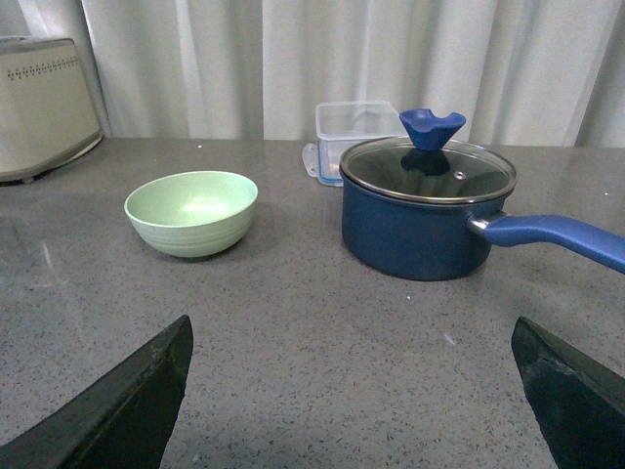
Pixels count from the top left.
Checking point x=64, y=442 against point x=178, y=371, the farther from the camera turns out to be point x=178, y=371.
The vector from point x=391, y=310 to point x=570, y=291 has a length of 17.4 centimetres.
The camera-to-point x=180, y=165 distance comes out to 64.0 centimetres.
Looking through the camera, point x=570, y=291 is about 35.8 centimetres away.
